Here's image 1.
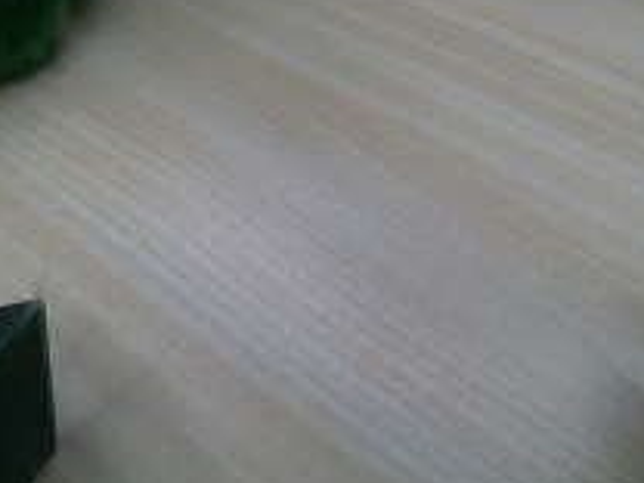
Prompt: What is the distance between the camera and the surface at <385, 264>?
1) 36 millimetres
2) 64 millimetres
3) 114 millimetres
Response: 3

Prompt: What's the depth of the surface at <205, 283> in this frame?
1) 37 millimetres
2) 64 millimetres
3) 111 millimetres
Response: 3

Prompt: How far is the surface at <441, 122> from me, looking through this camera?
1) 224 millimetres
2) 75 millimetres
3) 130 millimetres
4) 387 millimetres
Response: 3

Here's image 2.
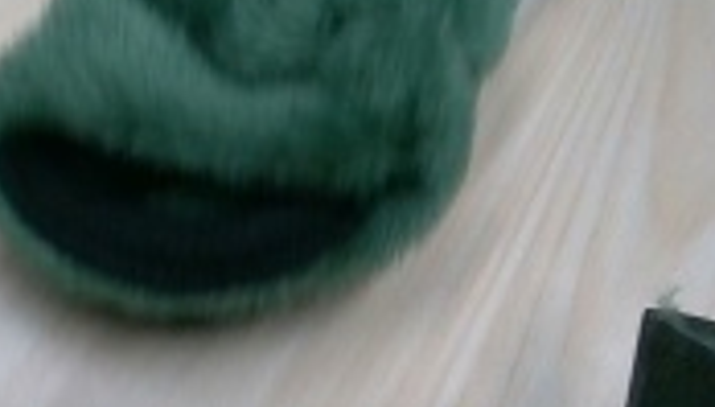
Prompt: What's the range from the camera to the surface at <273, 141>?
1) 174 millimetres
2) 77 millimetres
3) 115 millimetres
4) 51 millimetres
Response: 3

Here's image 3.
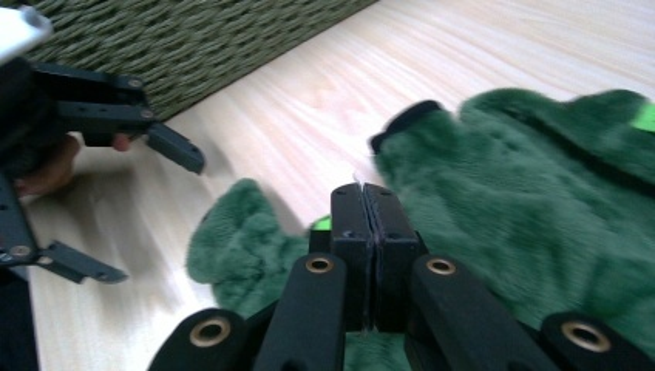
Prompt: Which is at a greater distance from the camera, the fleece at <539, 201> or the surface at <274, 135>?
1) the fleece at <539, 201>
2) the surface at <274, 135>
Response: 2

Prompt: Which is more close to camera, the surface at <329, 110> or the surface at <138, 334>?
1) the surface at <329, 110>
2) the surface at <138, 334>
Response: 2

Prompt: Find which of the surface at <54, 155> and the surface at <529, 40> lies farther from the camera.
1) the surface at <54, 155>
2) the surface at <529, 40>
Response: 2

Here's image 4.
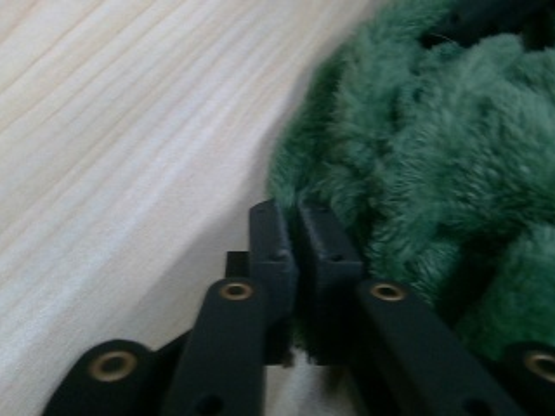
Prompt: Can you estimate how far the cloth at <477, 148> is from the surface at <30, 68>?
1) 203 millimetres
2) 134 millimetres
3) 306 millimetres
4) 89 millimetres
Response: 2

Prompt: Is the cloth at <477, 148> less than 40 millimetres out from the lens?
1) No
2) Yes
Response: 1

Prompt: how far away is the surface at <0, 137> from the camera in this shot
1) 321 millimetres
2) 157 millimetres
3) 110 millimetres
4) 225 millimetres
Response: 3

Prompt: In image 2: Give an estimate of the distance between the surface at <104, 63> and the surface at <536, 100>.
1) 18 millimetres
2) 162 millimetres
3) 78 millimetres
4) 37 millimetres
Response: 3

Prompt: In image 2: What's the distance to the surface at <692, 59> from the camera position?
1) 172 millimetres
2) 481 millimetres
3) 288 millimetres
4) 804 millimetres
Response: 1

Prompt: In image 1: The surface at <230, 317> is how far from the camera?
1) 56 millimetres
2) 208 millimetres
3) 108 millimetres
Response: 3

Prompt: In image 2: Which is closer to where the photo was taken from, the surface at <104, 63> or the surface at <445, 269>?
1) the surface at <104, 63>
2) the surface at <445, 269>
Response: 1

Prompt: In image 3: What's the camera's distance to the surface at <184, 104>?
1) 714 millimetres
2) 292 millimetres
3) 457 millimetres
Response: 2

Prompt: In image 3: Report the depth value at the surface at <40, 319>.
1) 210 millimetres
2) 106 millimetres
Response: 1

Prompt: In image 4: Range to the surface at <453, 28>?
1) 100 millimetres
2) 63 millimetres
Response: 1

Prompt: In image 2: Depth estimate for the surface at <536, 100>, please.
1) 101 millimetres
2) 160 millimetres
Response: 2

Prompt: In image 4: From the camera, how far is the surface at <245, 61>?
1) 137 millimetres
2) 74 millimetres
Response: 1

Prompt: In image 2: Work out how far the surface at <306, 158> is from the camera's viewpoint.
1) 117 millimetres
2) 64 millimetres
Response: 1

